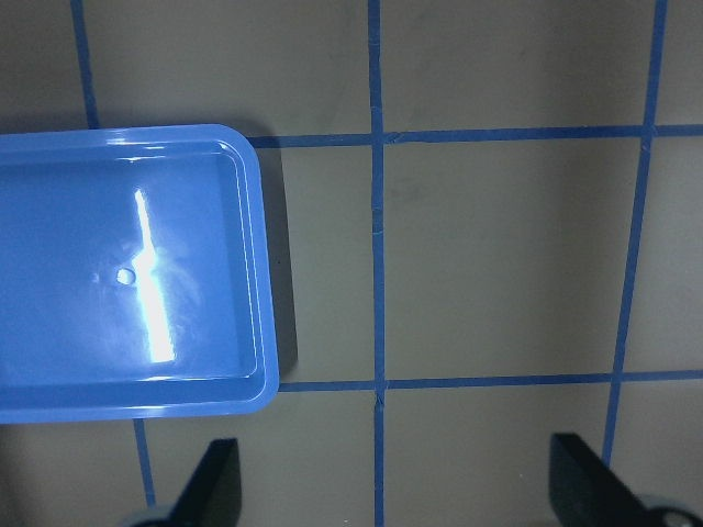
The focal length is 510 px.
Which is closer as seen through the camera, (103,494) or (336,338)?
(336,338)

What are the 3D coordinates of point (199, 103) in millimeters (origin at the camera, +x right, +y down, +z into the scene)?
(-132, -137, 438)

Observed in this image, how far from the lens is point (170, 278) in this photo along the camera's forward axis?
47.9cm

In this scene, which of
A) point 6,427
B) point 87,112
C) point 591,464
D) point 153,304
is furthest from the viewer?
point 6,427

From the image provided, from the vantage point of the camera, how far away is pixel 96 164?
0.450 m

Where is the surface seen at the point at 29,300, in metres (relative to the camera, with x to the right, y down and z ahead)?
(-0.309, 0.035, 0.485)

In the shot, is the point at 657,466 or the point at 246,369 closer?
the point at 246,369

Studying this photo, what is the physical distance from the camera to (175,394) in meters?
0.493

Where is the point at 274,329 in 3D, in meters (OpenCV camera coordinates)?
(-0.072, 0.060, 0.461)

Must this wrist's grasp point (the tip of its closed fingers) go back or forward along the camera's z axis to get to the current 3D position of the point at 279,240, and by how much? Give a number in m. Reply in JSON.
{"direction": "forward", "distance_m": 0.310}

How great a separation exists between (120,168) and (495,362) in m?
0.395

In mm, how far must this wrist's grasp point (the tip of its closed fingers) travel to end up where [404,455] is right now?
401

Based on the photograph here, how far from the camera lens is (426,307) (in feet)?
1.604

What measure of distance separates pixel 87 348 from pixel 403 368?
0.310 meters

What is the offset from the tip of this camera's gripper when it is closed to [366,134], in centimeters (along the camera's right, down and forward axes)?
(-0.1, -17.0, 28.5)

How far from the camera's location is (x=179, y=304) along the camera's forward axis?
0.486 m

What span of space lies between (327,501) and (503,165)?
39.0 cm

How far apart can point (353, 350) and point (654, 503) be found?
14.77 inches

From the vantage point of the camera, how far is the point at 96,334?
494mm

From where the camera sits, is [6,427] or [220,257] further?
[6,427]

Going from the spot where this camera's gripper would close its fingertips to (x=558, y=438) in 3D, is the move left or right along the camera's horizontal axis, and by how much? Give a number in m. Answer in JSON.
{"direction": "right", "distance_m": 0.044}

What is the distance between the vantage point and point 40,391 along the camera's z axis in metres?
0.503

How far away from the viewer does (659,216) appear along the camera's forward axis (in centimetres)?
46.6

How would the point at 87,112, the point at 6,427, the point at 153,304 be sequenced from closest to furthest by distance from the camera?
the point at 87,112 < the point at 153,304 < the point at 6,427

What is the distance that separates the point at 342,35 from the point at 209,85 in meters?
0.120

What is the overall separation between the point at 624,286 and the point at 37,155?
54.5 centimetres

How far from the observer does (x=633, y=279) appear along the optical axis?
0.482 m
